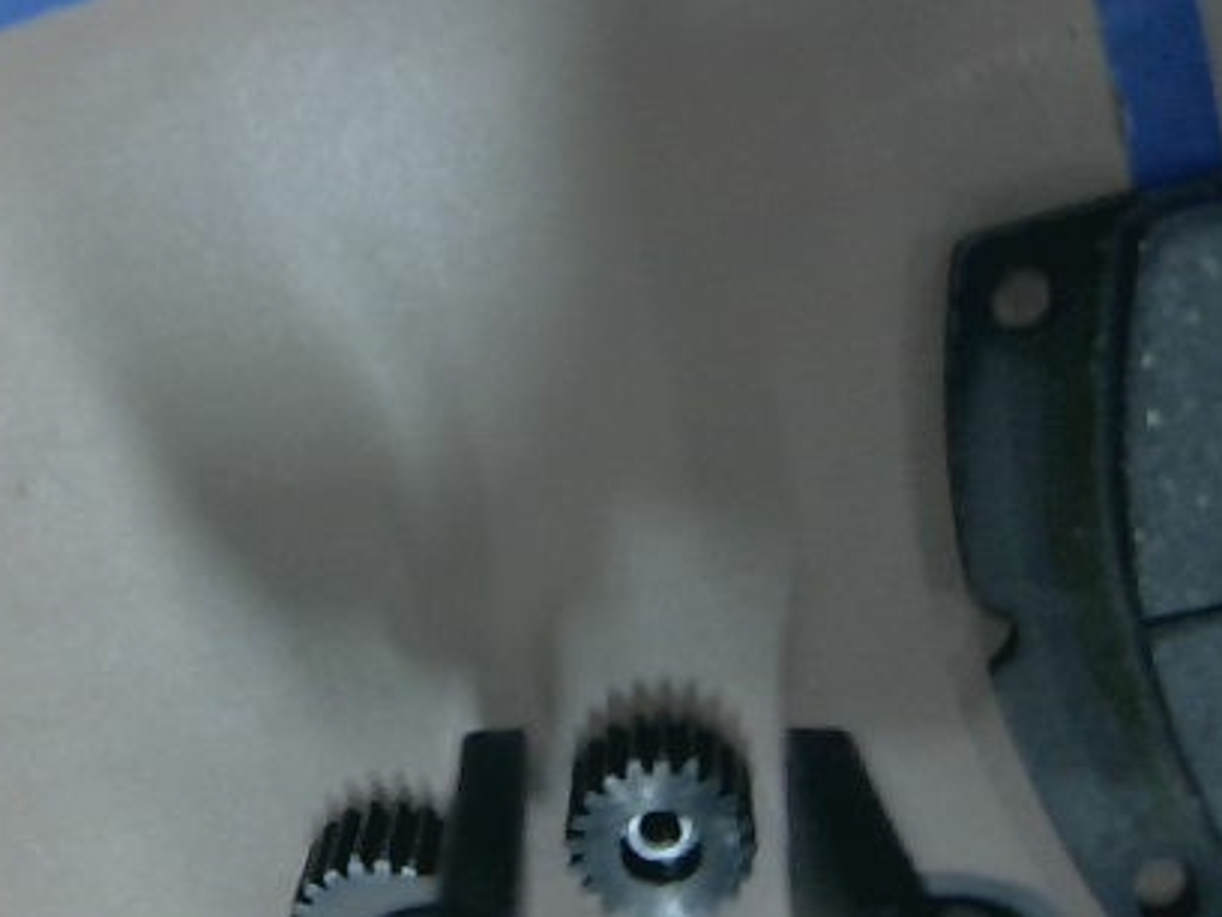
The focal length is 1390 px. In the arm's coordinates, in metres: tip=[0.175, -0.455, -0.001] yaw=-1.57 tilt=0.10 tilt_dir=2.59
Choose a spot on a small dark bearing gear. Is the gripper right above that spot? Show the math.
Small dark bearing gear: at (663, 822)
Spot straight below the gripper: (654, 815)
Error right in the picture ~ 0.001 m
Error up in the picture ~ 0.001 m
Picture right, in the arm's axes = (cos(yaw), sin(yaw)) = (cos(-1.57), sin(-1.57)) = (0.001, -1.000)
Picture up, in the arm's axes = (-sin(yaw), cos(yaw)) = (1.000, 0.001)
Move = error right * picture right + error up * picture up = 0.001 * (0.001, -1.000) + 0.001 * (1.000, 0.001) = (0.001, -0.001) m
Target = tip + move = (0.175, -0.455) + (0.001, -0.001) = (0.176, -0.456) m
Length of the move = sqrt(0.001**2 + (-0.001)**2) = 0.001 m
Lined up (within 0.02 m)? 0.001 < 0.02, so yes
